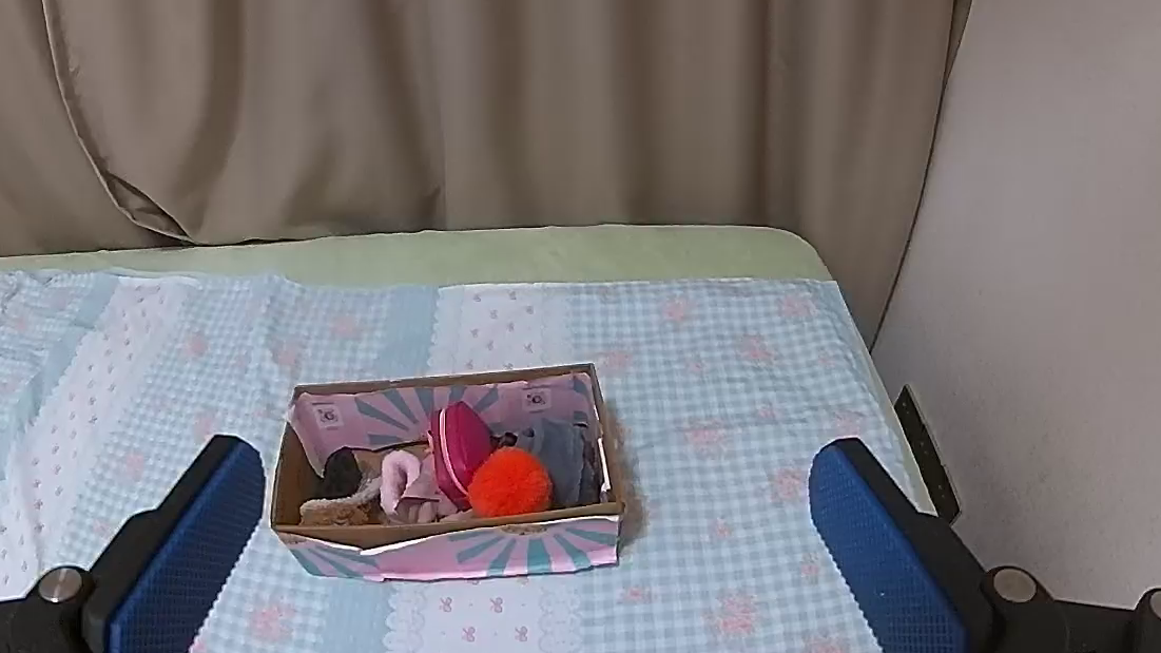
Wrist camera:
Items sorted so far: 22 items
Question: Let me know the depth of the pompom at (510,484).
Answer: 52.5 centimeters

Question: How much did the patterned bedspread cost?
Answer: Can't tell from the photo

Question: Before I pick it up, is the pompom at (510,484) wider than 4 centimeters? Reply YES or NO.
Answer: YES

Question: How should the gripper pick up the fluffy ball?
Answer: Gently, with a light squeeze

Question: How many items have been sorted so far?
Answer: 22 items

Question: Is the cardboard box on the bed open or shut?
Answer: Open

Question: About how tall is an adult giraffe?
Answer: An adult giraffe is usually about 4 to 6 metres tall.

